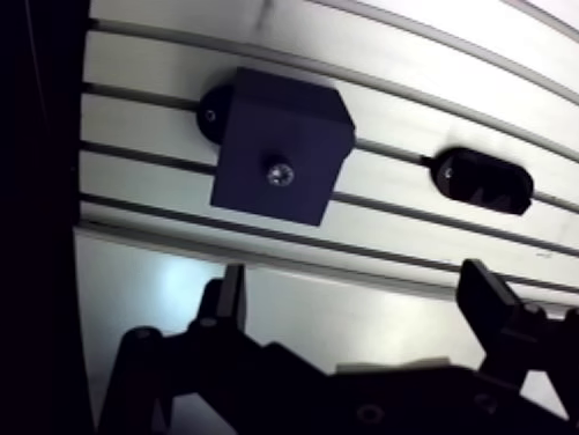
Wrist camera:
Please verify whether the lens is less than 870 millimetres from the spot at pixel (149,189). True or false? true
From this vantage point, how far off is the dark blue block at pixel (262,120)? 253 millimetres
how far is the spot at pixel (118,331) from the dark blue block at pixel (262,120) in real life 301 millimetres
